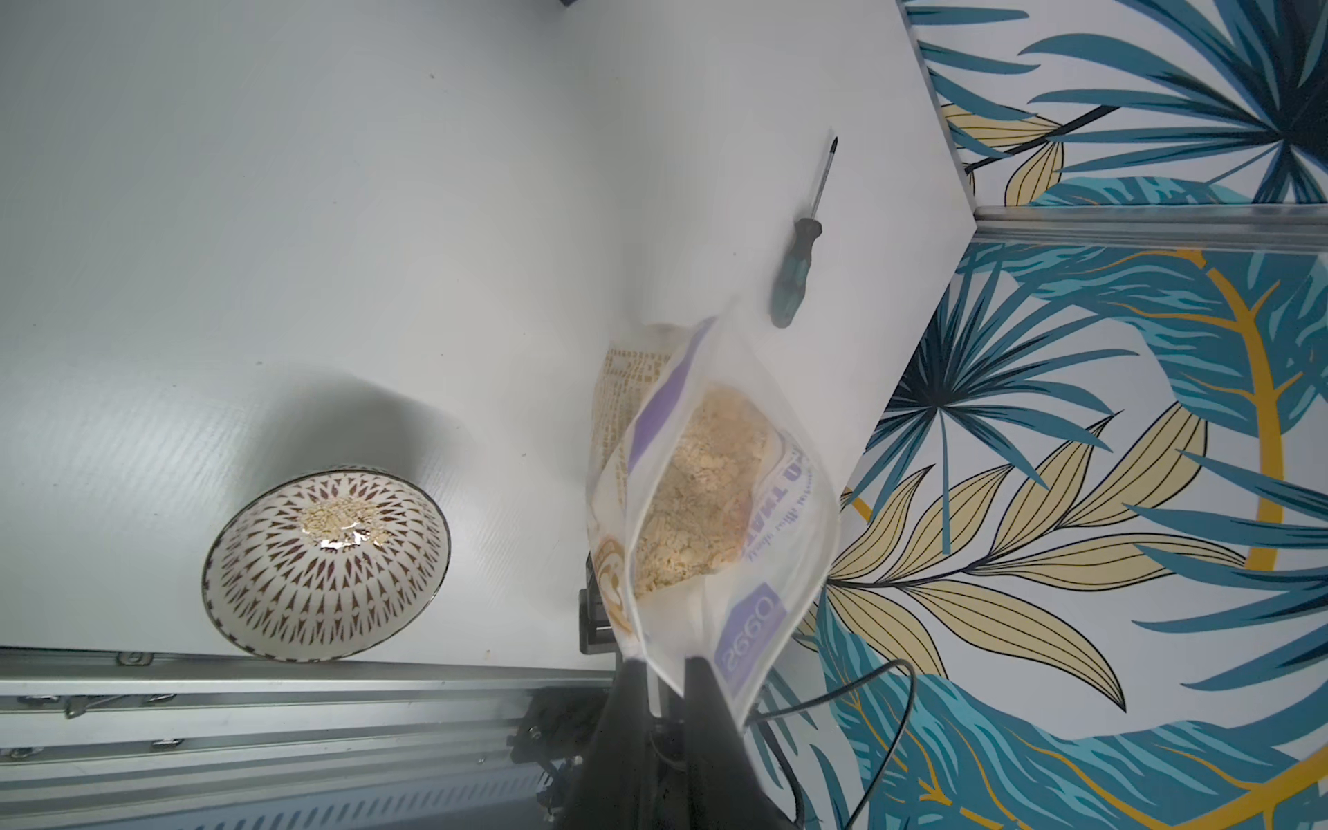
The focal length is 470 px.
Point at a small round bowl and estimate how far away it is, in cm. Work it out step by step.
Location: (325, 566)
Opposite edges: (300, 478), (352, 653)
Span in the image = sqrt((352 - 300)**2 + (653 - 478)**2) = 183 px
Real span ~ 10.4 cm
Distance from the camera = focal length * real span / span in the image = 470 * 10.4 / 183 = 26.7 cm
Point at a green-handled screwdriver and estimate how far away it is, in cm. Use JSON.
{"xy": [790, 283], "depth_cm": 45.7}
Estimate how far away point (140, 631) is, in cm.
26.5
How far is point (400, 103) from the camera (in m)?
0.264
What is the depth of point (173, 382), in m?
0.244
